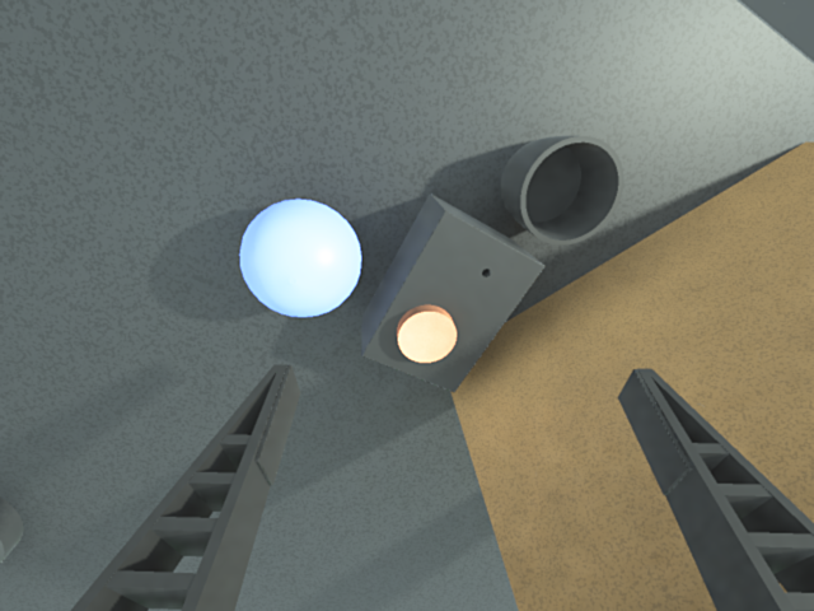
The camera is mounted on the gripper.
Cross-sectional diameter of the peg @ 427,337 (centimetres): 3
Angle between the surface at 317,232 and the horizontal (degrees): 50
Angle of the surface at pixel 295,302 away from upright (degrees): 65
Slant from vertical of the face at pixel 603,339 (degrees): 0
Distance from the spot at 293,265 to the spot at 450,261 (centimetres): 7
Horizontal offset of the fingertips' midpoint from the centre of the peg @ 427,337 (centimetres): 3
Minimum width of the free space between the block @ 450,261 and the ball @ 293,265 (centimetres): 2
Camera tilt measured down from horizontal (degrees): 64
